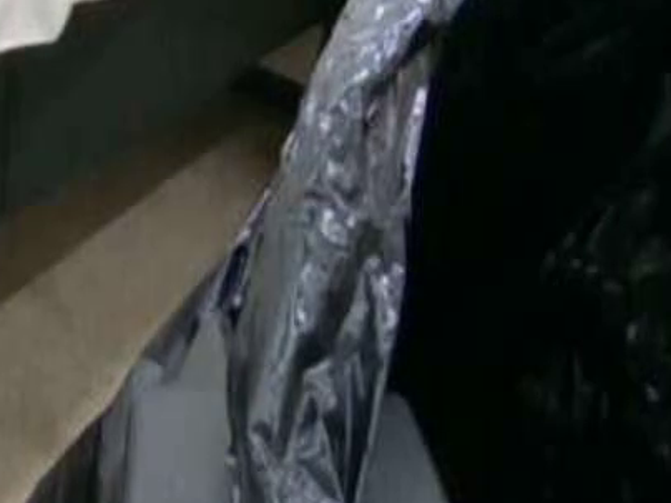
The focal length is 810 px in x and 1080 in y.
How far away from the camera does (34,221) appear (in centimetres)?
99.7

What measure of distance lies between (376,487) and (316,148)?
1.50 inches

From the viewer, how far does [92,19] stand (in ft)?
2.01

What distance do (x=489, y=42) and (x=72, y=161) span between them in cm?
54.8

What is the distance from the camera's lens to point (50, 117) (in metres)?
0.60

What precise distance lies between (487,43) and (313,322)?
0.250 ft

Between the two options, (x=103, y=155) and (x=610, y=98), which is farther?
(x=103, y=155)

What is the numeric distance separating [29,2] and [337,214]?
39.3 cm

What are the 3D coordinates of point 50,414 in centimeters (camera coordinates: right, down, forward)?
(-27.5, 11.6, 74.7)

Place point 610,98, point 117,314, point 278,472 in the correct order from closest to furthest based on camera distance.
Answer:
1. point 278,472
2. point 610,98
3. point 117,314

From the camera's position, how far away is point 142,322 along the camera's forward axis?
0.91m

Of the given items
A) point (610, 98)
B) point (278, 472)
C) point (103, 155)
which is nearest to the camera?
point (278, 472)

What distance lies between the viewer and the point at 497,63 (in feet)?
0.57

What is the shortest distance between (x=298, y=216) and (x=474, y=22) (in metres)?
0.06

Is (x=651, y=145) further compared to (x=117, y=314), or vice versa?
(x=117, y=314)

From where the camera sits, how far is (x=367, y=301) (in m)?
0.11

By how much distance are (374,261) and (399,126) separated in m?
0.02

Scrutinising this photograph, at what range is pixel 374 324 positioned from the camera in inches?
4.41

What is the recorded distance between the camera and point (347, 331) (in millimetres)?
110

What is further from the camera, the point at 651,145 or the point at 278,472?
the point at 651,145

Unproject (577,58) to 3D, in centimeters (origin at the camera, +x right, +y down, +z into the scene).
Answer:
(4.9, -2.9, 18.6)

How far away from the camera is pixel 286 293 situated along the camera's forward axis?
0.11 metres

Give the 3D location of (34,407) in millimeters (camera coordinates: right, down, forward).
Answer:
(-291, 112, 747)
